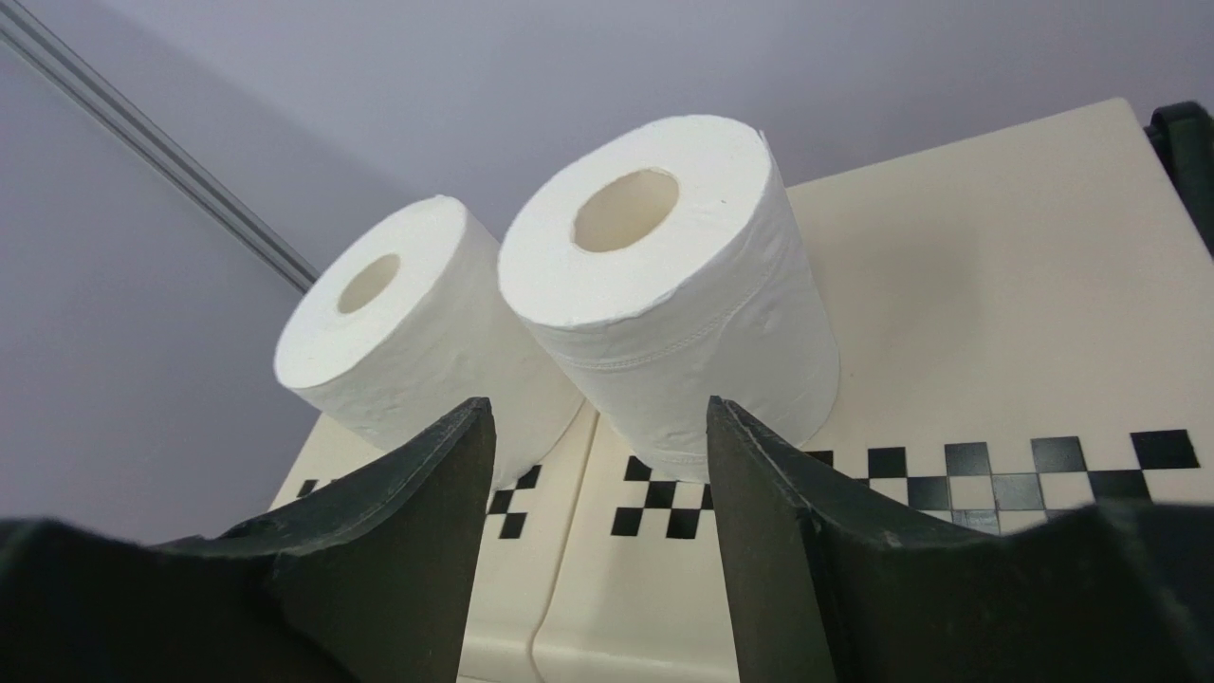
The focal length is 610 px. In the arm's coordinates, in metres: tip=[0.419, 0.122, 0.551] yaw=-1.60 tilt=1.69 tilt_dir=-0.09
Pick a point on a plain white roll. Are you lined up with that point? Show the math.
Plain white roll: at (655, 278)
Going straight down, the gripper lands at: (735, 580)
Gap right in the picture: about 0.019 m (measured parallel to the ground, though from here the point appears left of the landing spot)
Gap up in the picture: about 0.041 m
Picture right, in the arm's axes = (cos(yaw), sin(yaw)) = (cos(-1.60), sin(-1.60)) = (-0.029, -1.000)
Picture up, in the arm's axes = (-sin(yaw), cos(yaw)) = (1.000, -0.029)
Move = gap right * picture right + gap up * picture up = 0.019 * (-0.029, -1.000) + 0.041 * (1.000, -0.029) = (0.040, -0.020) m
Target = tip + move = (0.419, 0.122) + (0.040, -0.020) = (0.459, 0.102) m
Distance to move = sqrt(0.040^2 + (-0.020)^2) = 0.045 m
Lined up (within 0.02 m)? 0.045 >= 0.02, so no
